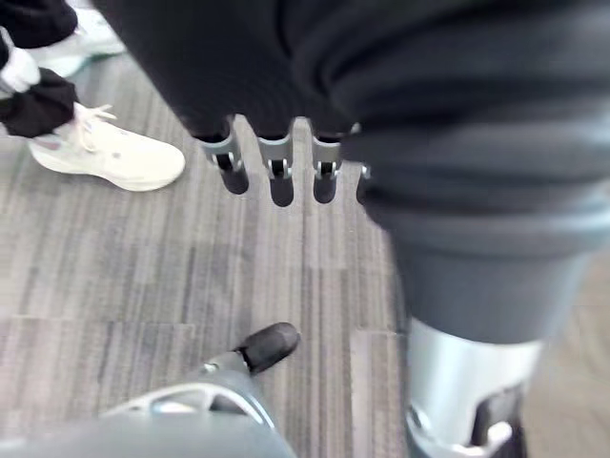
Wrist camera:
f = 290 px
Measured from the camera, the floor at (143, 266) is 549 mm away.
Measured from the camera, the spot at pixel (503, 358) is 59 mm away.
Measured from the camera, the spot at pixel (376, 208) is 66 mm away.
Measured from the camera, the spot at pixel (336, 27) is 49 mm away.
Measured from the camera, the spot at pixel (294, 403) is 525 mm away.
Measured from the camera, the spot at pixel (197, 443) is 149 mm away.
